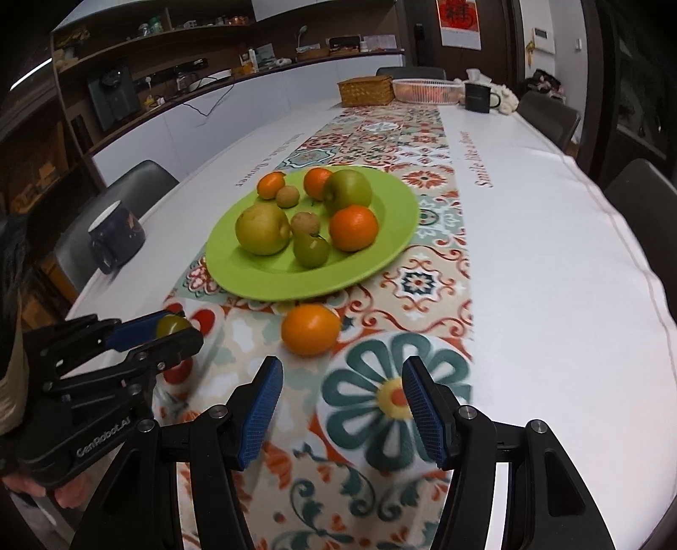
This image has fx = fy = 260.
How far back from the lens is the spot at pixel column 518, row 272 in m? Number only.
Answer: 0.190
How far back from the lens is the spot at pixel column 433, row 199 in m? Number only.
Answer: 0.273
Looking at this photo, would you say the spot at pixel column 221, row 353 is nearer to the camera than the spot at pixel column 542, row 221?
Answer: yes
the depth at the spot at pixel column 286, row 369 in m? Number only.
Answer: 0.169
